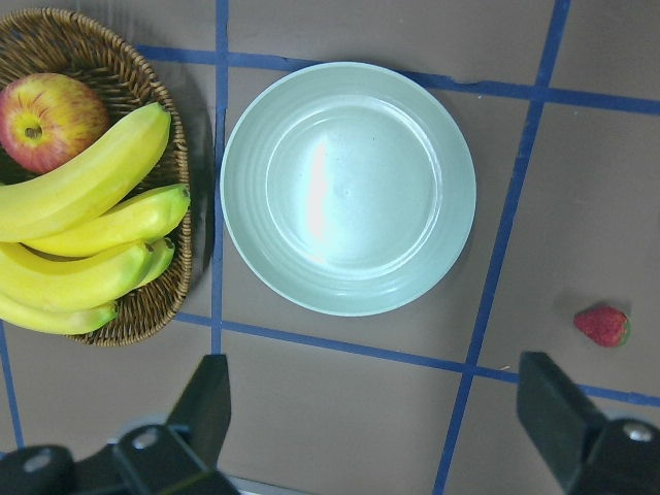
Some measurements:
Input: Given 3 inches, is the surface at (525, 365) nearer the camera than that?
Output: nope
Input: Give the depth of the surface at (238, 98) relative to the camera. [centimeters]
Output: 37.9
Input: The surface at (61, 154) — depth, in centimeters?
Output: 34.1
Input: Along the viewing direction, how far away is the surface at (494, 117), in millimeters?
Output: 354
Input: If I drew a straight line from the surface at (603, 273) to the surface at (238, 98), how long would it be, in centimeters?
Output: 32.0
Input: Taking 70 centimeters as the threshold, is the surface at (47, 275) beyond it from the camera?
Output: nope
